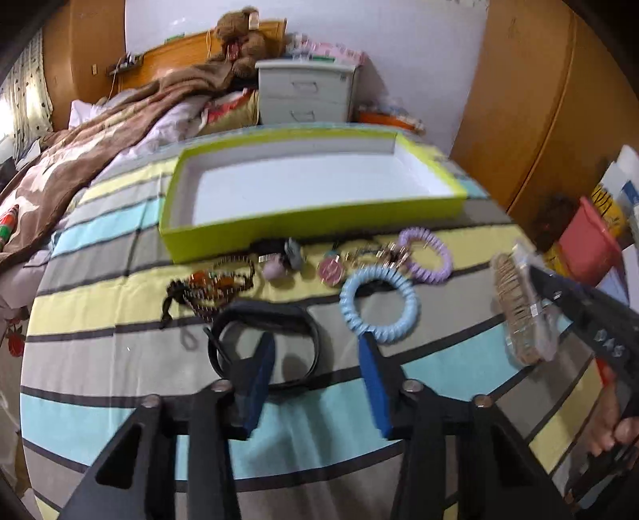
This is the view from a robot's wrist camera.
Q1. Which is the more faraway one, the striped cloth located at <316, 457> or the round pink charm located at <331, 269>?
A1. The round pink charm

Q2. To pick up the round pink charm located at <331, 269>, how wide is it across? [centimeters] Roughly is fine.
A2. 2 centimeters

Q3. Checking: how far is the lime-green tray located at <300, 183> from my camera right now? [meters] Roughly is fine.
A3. 0.24 meters

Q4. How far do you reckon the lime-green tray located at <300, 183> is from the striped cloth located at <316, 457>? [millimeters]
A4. 233 millimeters

